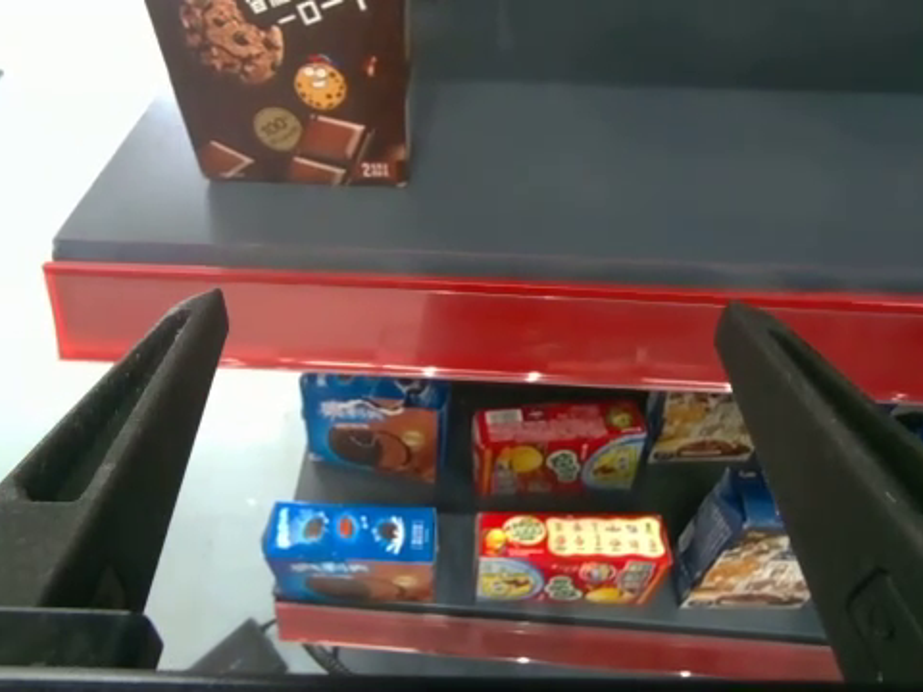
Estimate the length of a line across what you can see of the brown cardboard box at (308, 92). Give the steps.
Actual span ≈ 8.8 cm
Edges: (175, 92), (406, 92)
Apparent span = 406 - 175 = 231 px
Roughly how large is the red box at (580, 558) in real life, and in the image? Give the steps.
Actual span ≈ 14.5 cm
Edges: (479, 557), (669, 560)
Apparent span = sqrt((669 - 479)^2 + (560 - 557)^2) = 190 px
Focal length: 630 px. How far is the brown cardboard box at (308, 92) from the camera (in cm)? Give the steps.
Depth = focal length * actual span / apparent span = 630 * 8.8 / 231 = 24.0 cm
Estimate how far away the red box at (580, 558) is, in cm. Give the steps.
Depth = focal length * actual span / apparent span = 630 * 14.5 / 190 = 48.1 cm
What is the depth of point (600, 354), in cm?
23.9
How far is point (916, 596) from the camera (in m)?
0.074
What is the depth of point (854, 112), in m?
0.295
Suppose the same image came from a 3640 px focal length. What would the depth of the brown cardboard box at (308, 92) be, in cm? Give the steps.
Depth = focal length * actual span / apparent span = 3640 * 8.8 / 231 = 138.7 cm
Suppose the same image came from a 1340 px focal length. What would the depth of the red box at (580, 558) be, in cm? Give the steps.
Depth = focal length * actual span / apparent span = 1340 * 14.5 / 190 = 102.3 cm
